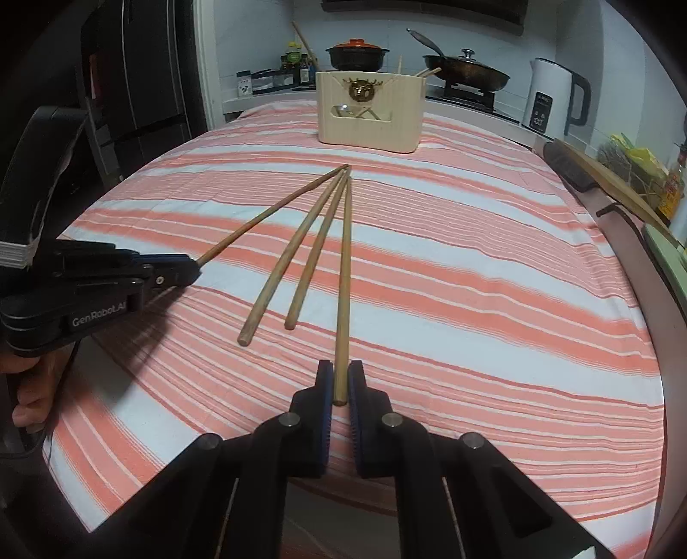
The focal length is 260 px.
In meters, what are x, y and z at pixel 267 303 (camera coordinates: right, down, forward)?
(-0.043, 0.004, 0.157)

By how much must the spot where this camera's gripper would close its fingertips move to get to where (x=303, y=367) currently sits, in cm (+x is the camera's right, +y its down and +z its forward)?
(-1.9, -0.1, 0.1)

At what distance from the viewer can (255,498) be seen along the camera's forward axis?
0.047m

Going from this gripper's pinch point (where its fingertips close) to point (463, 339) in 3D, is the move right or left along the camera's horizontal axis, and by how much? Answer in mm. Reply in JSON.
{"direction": "right", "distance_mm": 71}

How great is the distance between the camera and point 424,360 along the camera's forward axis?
0.132 m

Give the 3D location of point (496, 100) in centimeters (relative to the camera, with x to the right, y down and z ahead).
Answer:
(71.5, -89.5, 78.3)

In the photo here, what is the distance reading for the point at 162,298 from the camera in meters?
0.161

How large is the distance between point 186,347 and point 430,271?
0.167 meters

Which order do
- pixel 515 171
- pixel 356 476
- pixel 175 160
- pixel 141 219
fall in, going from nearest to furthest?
pixel 356 476 → pixel 141 219 → pixel 515 171 → pixel 175 160

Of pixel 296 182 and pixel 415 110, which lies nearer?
pixel 296 182

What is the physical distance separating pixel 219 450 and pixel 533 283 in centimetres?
22.3

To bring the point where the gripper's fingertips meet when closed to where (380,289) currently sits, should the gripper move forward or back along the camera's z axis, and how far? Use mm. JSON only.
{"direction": "forward", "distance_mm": 36}

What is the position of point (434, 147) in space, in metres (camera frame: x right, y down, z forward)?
(0.159, -0.249, 0.368)

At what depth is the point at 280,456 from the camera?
0.064 metres

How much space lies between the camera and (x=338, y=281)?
170mm

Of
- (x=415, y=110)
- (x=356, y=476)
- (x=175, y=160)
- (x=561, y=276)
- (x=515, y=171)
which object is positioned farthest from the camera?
(x=175, y=160)

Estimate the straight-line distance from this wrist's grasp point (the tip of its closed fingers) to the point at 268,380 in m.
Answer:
0.037

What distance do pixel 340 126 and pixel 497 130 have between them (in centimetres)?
48.2

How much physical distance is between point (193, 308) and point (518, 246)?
0.877ft

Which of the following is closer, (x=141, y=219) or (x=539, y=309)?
(x=539, y=309)

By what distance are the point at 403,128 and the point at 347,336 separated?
0.329m

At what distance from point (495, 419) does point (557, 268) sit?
16.6 cm

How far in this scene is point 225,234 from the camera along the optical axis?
0.683 feet

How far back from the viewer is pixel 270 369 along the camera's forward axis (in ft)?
0.424

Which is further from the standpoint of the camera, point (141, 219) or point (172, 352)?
point (141, 219)

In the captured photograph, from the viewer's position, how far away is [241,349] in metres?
0.136

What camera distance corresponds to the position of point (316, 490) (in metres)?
0.090
